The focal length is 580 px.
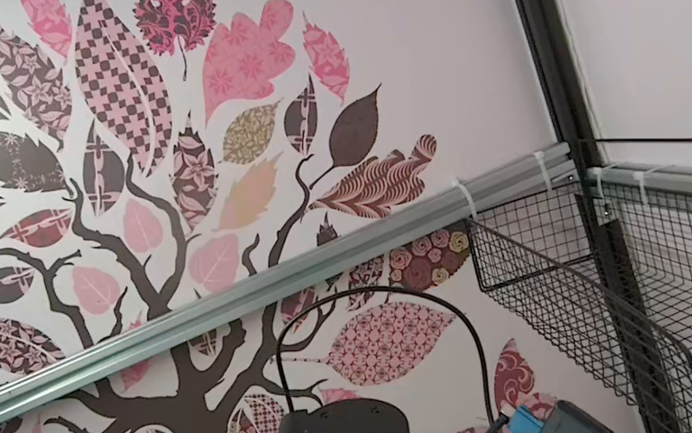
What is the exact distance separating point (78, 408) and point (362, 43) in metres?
0.506

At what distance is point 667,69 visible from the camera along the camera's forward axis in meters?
0.515

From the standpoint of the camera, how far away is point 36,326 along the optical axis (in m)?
0.647

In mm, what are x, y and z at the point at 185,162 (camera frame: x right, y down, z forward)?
(-180, -57, 642)

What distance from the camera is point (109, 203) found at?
2.096 ft

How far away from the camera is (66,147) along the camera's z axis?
24.66 inches

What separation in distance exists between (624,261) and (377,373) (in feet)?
1.029

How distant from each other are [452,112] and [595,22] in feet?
0.554

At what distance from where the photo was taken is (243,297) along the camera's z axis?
0.650 m

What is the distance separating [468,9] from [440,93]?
9.3cm

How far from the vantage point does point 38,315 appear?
2.120ft

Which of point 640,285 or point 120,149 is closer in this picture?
point 120,149

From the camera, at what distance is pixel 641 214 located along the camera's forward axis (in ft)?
2.036

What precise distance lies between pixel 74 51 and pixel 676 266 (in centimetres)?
66.5

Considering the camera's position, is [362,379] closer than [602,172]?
No

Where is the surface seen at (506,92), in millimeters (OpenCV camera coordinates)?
(184, -135, 673)

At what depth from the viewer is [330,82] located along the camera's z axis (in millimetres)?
649

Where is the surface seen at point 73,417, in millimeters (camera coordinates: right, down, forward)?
(-314, 214, 667)

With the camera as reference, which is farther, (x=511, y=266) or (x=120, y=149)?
(x=511, y=266)

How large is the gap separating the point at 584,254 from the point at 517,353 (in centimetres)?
13.8

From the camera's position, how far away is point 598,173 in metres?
0.633
